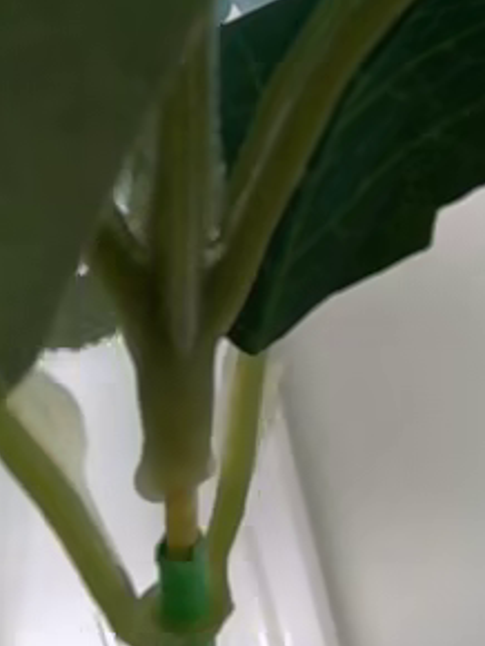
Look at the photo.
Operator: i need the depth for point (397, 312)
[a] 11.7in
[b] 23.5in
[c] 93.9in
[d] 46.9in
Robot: a
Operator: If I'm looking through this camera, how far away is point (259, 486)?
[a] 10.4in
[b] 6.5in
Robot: a
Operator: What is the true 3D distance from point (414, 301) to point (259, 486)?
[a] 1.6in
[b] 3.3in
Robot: b
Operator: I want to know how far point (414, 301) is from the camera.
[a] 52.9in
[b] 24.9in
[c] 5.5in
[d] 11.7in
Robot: d
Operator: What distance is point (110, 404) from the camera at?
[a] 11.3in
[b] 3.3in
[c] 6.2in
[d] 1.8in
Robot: a
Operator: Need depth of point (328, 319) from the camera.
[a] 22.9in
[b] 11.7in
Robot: b
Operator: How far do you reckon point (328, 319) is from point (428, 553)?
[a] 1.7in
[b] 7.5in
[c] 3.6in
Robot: c
